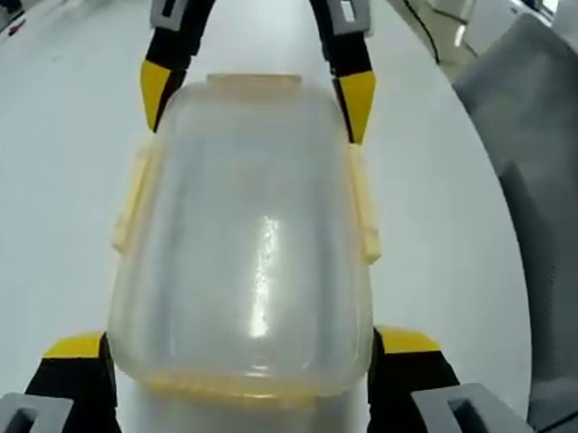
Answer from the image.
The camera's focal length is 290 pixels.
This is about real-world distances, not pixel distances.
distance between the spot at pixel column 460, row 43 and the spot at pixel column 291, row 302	3.216 meters.
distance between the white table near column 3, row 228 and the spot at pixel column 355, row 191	0.305 meters.
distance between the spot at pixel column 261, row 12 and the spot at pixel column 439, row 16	3.414 meters.
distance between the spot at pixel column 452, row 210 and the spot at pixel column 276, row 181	0.182 meters.
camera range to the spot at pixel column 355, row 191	0.135 meters.
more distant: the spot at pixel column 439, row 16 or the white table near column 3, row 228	The spot at pixel column 439, row 16.
